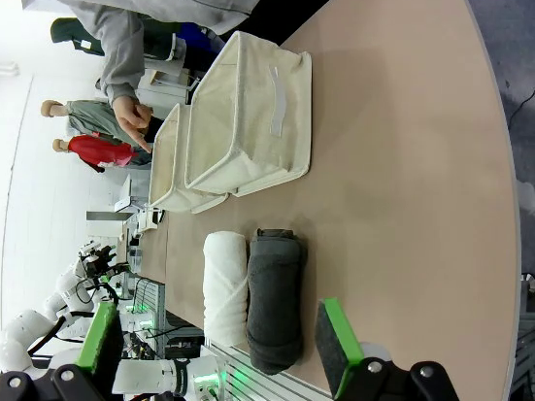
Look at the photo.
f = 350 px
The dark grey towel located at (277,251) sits 487 mm from the camera.
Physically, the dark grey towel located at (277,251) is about 211 mm in length.
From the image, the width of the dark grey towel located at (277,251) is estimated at 74 mm.
